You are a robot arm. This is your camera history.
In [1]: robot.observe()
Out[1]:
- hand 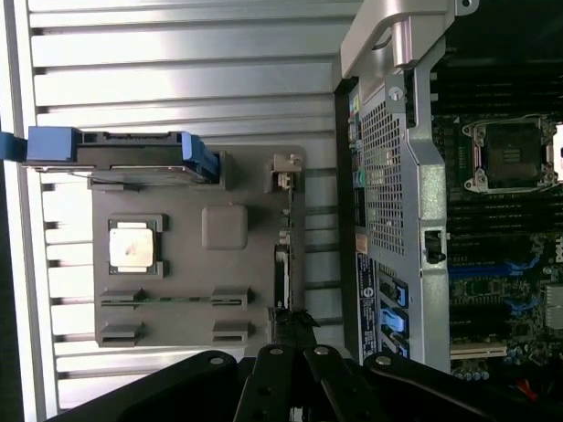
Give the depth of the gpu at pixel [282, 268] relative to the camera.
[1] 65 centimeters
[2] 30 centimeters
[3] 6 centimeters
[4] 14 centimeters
2
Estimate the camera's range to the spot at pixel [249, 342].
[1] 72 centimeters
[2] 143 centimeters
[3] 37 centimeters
3
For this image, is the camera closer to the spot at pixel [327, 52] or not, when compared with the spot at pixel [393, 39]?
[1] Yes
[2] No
2
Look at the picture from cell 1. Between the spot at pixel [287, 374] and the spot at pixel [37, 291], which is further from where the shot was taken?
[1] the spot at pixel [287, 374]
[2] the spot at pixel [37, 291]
2
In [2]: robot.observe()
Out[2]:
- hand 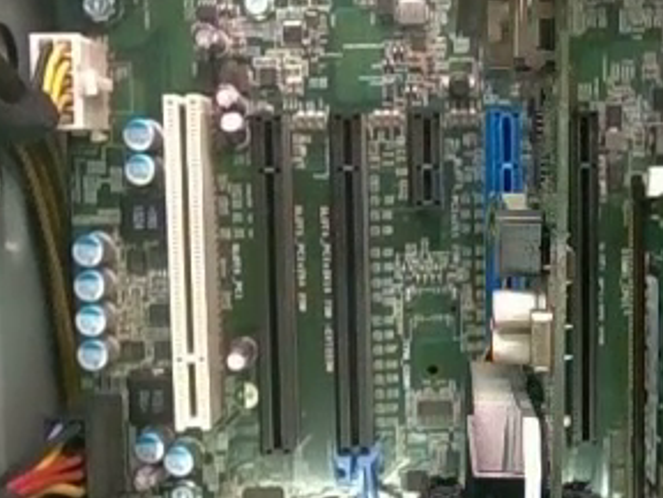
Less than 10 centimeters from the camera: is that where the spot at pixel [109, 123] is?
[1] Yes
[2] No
2
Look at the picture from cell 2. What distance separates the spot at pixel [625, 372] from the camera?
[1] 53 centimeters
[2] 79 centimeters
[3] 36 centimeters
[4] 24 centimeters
4
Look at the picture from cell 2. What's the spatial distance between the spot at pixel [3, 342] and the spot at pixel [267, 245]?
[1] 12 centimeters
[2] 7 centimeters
2
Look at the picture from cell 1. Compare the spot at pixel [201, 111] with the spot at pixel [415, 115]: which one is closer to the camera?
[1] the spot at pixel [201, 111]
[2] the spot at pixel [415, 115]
2
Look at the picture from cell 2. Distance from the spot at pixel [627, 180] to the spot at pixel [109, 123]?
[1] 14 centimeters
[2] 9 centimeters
1
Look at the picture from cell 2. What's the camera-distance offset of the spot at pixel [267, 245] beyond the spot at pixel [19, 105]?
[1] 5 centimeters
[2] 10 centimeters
1
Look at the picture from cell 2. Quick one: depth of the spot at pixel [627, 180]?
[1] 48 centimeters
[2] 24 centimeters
2
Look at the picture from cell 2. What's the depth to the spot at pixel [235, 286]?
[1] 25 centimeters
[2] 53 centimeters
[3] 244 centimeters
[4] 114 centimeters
1
